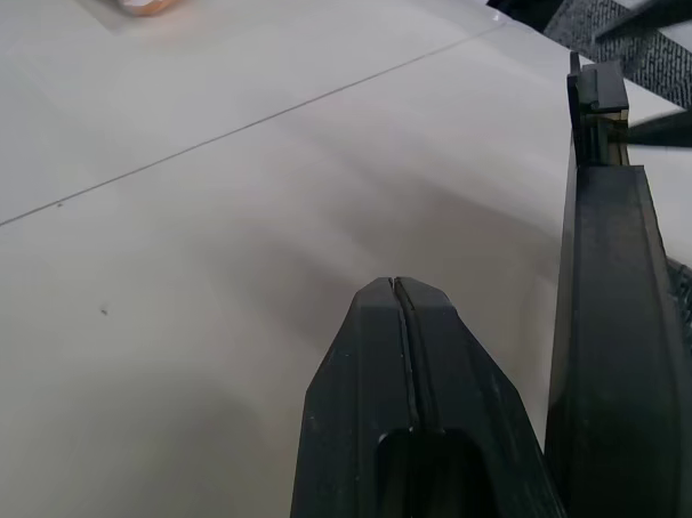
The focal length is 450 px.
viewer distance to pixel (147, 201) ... 16cm
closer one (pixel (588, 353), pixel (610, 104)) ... pixel (588, 353)
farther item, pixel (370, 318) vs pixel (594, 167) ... pixel (594, 167)
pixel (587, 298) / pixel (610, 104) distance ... 7cm
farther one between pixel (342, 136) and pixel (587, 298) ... pixel (342, 136)
